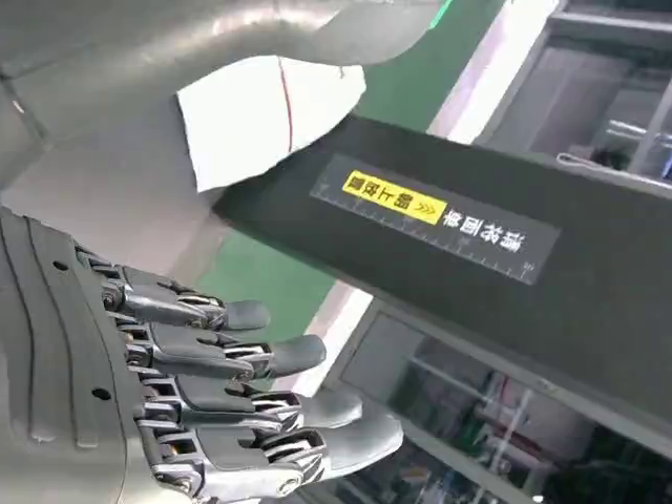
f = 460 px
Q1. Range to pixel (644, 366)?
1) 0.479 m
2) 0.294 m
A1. 2

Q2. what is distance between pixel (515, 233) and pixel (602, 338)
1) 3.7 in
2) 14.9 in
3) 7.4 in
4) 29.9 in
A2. 1

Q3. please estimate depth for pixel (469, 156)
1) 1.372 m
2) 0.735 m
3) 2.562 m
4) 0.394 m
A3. 4

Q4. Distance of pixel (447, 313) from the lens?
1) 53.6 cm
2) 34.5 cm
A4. 2

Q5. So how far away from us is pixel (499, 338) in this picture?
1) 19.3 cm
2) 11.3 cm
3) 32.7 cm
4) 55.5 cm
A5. 3

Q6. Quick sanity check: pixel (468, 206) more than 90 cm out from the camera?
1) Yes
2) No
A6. 2

